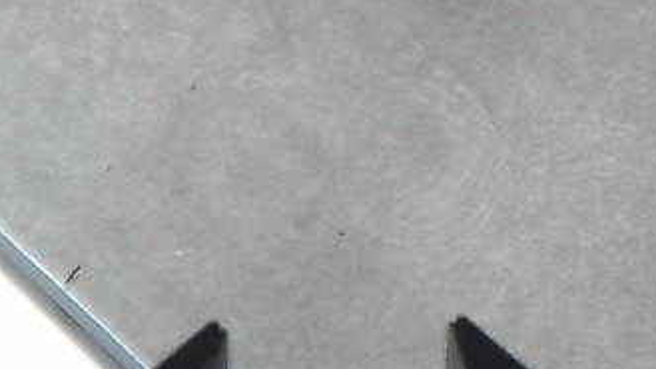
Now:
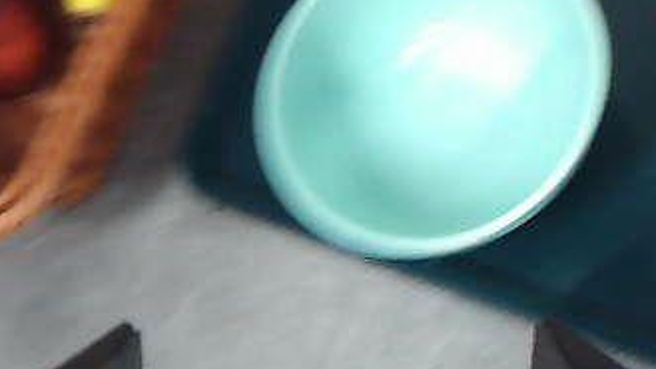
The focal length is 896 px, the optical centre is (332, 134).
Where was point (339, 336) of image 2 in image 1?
out of view
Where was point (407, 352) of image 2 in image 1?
out of view
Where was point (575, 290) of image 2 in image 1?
out of view
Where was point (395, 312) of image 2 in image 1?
out of view
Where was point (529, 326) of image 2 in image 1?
out of view
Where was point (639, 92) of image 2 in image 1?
out of view
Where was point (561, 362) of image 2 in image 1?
on the gripper
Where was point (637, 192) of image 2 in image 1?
out of view
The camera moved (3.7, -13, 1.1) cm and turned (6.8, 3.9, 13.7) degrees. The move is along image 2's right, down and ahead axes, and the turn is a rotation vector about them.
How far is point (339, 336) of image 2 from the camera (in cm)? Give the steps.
Match in image 1: out of view, so can't triangulate
Depth by eye ≈ 35.1 cm
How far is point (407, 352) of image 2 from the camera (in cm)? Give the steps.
Match in image 1: out of view, so can't triangulate
Depth by eye ≈ 33.9 cm
